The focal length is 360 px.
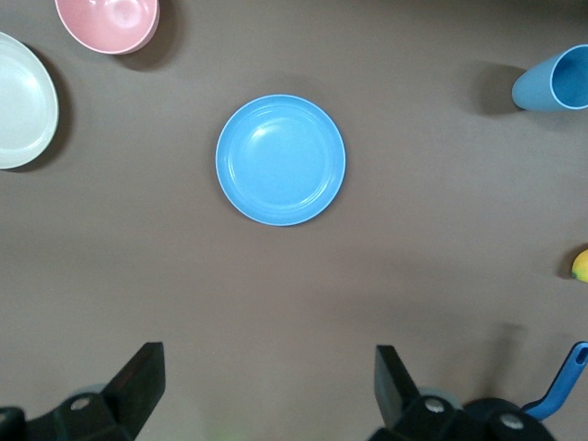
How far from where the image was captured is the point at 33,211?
1.920ft

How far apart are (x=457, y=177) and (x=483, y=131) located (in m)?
0.081

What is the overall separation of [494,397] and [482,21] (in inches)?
25.25

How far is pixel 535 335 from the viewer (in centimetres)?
62.6

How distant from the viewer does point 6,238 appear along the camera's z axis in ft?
1.947

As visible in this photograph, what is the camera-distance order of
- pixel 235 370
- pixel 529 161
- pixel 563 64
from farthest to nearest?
pixel 235 370 → pixel 529 161 → pixel 563 64

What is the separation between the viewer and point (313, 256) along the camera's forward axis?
59.9 centimetres

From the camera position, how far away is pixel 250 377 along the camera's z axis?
2.103 feet

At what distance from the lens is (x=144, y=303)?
24.21 inches

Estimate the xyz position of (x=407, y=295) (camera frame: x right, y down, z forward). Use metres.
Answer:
(0.196, 0.128, 0.612)

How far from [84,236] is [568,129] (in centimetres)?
80.2

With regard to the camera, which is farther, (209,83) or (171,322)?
(171,322)

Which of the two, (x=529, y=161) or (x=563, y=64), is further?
(x=529, y=161)

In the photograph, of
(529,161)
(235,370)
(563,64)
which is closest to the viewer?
(563,64)

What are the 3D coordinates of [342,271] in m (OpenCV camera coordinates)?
(0.081, 0.087, 0.604)

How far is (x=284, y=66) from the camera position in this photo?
1.789 feet

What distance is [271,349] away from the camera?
63.1cm

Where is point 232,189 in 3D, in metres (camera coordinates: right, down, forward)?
(-0.096, -0.049, 0.567)

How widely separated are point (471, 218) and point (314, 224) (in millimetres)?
261

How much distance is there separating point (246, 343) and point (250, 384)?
81 mm

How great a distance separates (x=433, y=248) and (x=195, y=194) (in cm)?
40.3

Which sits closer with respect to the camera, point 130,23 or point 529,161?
point 130,23

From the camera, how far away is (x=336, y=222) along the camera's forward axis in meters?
0.589
